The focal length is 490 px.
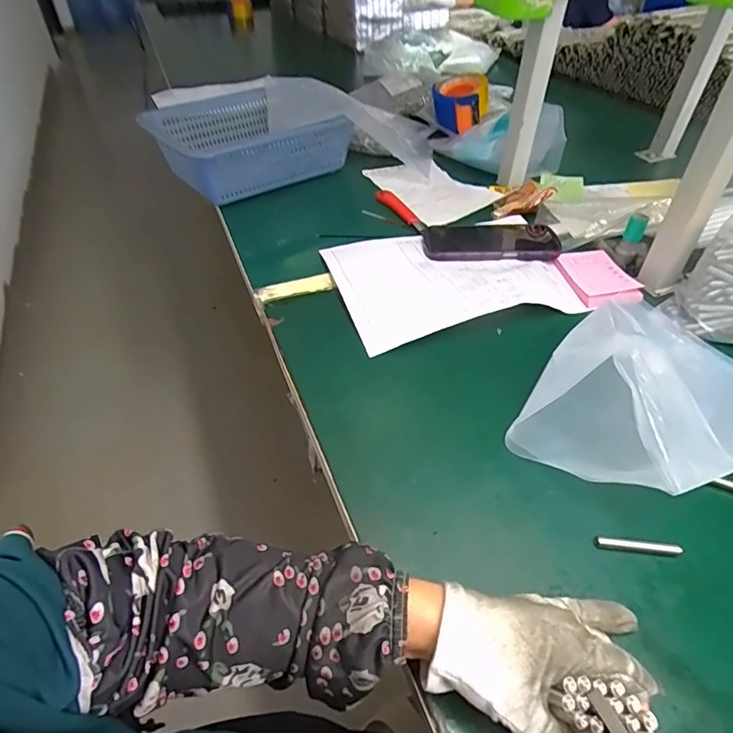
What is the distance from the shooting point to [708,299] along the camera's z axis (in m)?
0.514

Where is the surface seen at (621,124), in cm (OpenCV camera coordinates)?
(61.8, -58.5, 119.1)

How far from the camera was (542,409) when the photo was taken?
42.6 centimetres

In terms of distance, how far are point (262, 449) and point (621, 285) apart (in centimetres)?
188.2

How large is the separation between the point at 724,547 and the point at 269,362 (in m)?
1.881

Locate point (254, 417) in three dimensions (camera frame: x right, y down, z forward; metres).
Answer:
(-0.505, 0.232, 2.225)

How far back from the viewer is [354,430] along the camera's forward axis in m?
0.449

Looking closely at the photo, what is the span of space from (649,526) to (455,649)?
20.0 cm

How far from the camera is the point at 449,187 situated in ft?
2.637

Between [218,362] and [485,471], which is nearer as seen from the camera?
[485,471]

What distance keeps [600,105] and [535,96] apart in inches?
28.00

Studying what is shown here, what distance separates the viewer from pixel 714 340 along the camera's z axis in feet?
1.731

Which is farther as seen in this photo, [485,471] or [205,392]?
[205,392]

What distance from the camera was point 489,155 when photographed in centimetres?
79.0

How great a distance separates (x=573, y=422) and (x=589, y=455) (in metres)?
0.030

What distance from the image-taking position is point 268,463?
222.4 cm

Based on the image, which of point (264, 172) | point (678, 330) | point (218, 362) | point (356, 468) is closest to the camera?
point (356, 468)

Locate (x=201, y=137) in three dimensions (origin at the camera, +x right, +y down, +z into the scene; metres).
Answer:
(-0.289, -0.401, 0.862)

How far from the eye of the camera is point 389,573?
292 mm

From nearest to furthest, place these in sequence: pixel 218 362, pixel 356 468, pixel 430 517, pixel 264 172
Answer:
1. pixel 430 517
2. pixel 356 468
3. pixel 264 172
4. pixel 218 362

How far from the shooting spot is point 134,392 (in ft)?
6.745

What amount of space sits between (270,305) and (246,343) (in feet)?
5.184

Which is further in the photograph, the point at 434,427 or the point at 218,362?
the point at 218,362
